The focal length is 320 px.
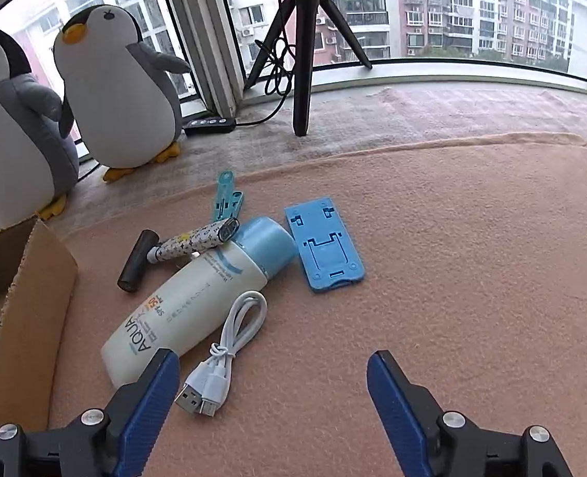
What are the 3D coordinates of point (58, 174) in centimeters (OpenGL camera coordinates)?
(-29.0, 8.9, -31.6)

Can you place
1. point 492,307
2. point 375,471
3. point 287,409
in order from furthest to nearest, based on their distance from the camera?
point 492,307 → point 287,409 → point 375,471

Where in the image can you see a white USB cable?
(227, 351)

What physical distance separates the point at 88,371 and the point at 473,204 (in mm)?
321

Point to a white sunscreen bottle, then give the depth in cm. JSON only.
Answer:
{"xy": [188, 309], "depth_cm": 17.3}

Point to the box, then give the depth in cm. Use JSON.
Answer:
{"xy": [23, 325], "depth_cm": 14.9}

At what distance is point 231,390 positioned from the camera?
0.526 ft

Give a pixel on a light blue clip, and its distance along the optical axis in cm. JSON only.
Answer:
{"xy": [225, 195], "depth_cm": 24.6}

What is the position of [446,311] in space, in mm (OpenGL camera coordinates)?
(94, -42, -175)

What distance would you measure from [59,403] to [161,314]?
0.112 m

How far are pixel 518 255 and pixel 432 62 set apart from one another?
0.395 m

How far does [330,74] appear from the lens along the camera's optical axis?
1.394ft

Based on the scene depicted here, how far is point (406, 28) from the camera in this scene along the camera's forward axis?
0.403 m

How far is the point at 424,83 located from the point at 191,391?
0.497m

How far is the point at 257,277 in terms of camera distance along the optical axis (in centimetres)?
18.8

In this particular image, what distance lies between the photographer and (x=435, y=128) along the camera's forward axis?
325 mm

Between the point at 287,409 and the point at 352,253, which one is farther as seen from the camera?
the point at 352,253

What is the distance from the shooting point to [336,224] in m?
0.227

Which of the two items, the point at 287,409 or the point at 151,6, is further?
the point at 151,6

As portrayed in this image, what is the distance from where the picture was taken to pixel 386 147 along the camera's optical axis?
0.296 metres

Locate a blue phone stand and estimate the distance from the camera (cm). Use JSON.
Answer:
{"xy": [325, 250], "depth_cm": 21.4}

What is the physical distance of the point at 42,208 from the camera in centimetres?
32.1

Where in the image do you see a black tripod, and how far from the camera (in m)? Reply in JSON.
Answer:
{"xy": [304, 40], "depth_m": 0.292}
